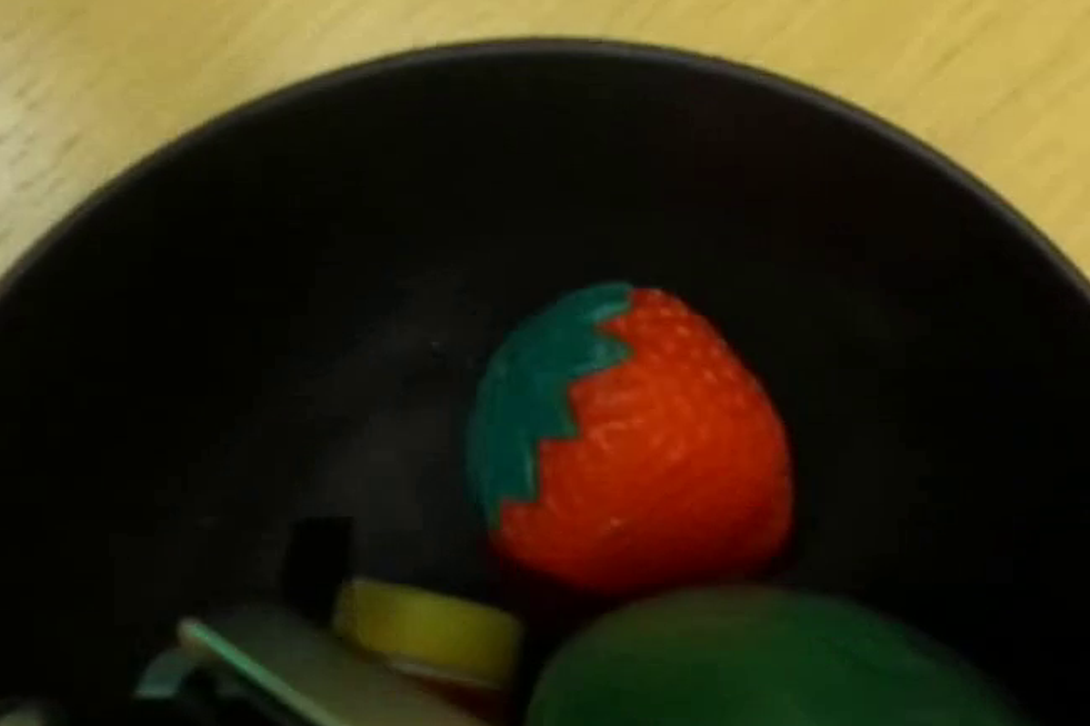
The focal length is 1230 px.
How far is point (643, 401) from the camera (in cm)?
17.4
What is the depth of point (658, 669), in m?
0.153
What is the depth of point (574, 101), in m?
0.145
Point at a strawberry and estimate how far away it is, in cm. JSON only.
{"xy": [649, 450], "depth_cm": 17.3}
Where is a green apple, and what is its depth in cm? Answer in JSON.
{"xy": [802, 710], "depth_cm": 14.3}
